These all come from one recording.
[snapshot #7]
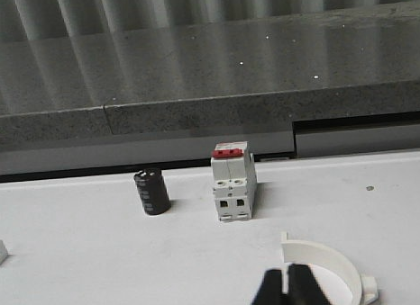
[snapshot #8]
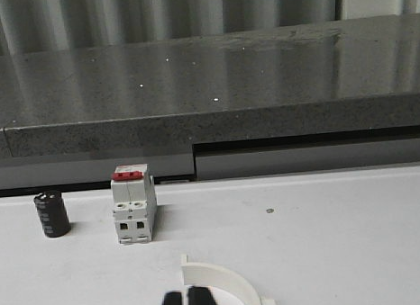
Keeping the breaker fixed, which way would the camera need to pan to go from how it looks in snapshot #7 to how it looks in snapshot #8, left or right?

Right

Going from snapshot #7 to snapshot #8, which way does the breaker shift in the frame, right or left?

Left

